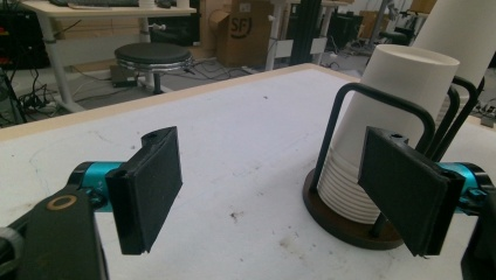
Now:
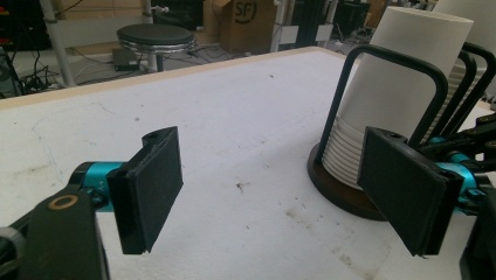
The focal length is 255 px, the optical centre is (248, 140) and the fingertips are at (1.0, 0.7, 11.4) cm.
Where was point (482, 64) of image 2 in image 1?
[464, 93]
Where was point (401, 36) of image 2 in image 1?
[390, 77]
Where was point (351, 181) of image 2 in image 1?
[347, 213]
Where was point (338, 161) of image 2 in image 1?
[334, 193]
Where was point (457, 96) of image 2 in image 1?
[444, 126]
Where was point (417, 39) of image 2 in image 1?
[405, 80]
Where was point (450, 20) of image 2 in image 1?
[437, 63]
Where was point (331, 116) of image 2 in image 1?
[325, 145]
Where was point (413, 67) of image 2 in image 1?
[401, 107]
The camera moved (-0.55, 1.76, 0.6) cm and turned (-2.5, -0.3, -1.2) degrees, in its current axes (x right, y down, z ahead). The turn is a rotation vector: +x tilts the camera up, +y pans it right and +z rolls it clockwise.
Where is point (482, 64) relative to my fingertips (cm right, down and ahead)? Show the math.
Same point in image 1: (464, 93)
Lens distortion: small
Without the rotation = (464, 93) rotated by (2.5, 0.3, 1.2) degrees = (469, 86)
Disparity in y = 86 - 64 = 22 px
Pixels from centre = 86 - 140 = -54 px
Depth = (focal length * move down - pixels from centre * move ahead) / disparity = (255 * 1.76 - (-54) * 0.6) / 22 = (448.8 - (-32.4)) / 22 = 481.2 / 22 = 21.9 cm
Right of the camera ~ 20.3 cm
Down from the camera ~ -6.6 cm
From the fingertips = (right, down, depth) - fingertips = (20.3, -6.6, 21.9) - (1.0, 0.7, 11.4) = (19.3, -7.3, 10.5) cm
If I closed now, would that point be between the fingertips? no
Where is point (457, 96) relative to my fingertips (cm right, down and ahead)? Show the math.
Same point in image 1: (444, 126)
Lens distortion: small
Without the rotation = (444, 126) rotated by (2.5, 0.3, 1.2) degrees = (447, 119)
Disparity in y = 119 - 96 = 23 px
Pixels from centre = 119 - 140 = -21 px
Depth = (focal length * move down - pixels from centre * move ahead) / disparity = (255 * 1.76 - (-21) * 0.6) / 23 = (448.8 - (-12.6)) / 23 = 461.4 / 23 = 20.1 cm
Right of the camera ~ 16.7 cm
Down from the camera ~ -3.5 cm
From the fingertips = (right, down, depth) - fingertips = (16.7, -3.5, 20.1) - (1.0, 0.7, 11.4) = (15.7, -4.2, 8.7) cm
If I closed now, would that point be between the fingertips? no
